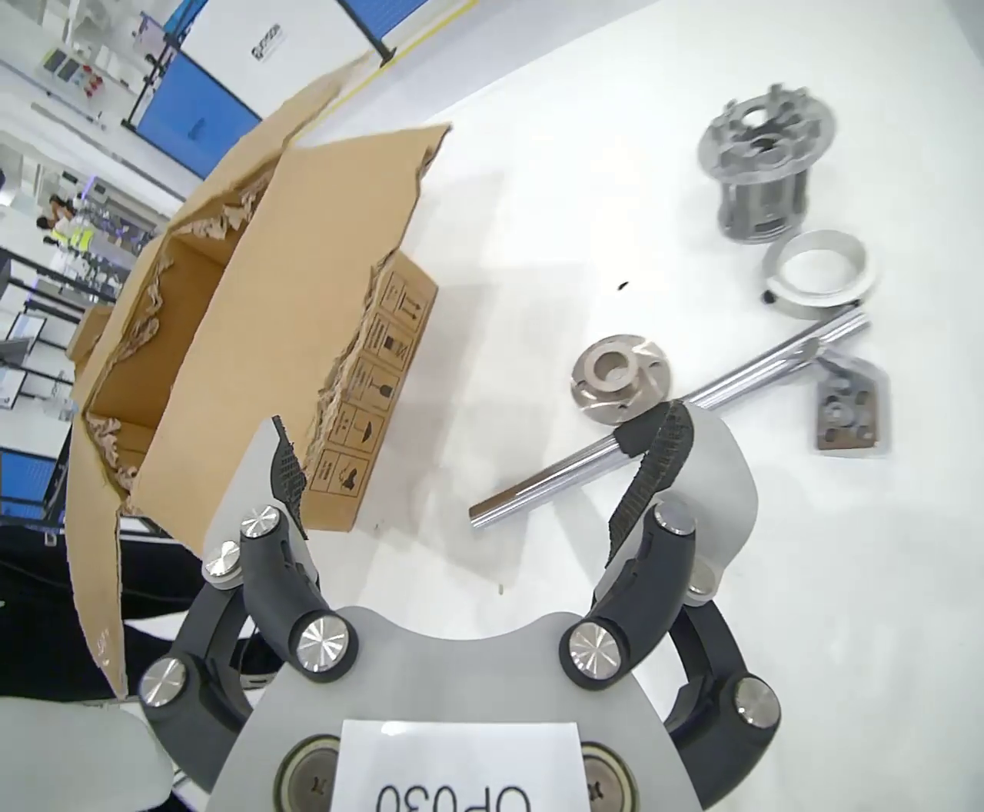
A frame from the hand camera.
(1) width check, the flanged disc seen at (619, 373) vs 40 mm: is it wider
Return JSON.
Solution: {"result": true}
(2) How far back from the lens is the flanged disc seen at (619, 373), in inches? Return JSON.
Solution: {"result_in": 8.4}
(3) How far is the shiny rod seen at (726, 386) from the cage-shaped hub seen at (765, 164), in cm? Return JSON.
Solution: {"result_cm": 10.6}
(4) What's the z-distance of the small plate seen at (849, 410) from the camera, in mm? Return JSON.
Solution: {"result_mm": 152}
